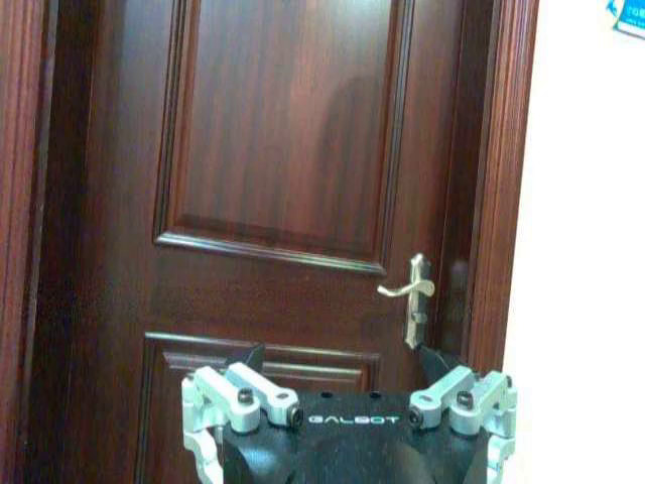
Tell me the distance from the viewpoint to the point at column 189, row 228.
0.558 meters
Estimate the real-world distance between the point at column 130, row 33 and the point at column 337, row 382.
0.563 meters
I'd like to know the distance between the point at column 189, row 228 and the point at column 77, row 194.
0.166 meters
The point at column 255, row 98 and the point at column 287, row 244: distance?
0.199 meters
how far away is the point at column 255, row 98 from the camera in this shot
0.576 meters
